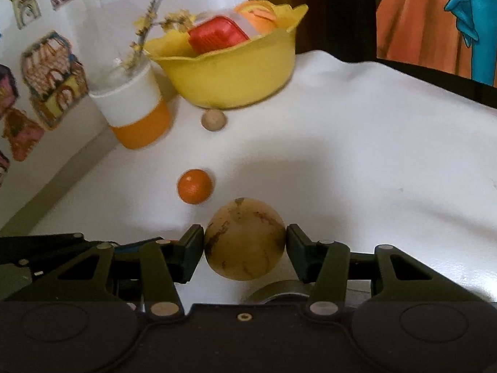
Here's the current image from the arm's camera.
**Point to the white cloth. If it isn't there, say unknown.**
(x=387, y=151)

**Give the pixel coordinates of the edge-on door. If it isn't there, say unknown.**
unknown

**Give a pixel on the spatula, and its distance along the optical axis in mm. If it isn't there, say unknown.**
unknown

